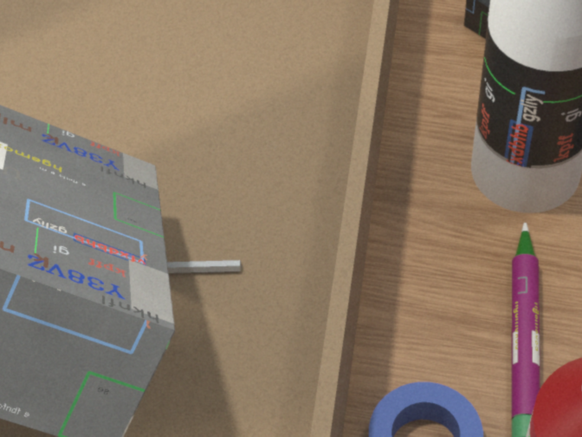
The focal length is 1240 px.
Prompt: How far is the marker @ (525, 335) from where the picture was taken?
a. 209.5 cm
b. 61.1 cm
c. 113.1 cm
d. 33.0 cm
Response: b.

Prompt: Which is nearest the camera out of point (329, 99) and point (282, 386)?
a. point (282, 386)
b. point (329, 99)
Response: a.

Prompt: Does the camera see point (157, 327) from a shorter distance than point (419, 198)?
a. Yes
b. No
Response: a.

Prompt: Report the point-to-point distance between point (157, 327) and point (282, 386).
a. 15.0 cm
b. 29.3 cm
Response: a.

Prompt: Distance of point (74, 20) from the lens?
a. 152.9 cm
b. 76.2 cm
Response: b.

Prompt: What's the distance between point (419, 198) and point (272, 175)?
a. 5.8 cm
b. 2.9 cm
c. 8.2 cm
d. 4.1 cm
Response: c.

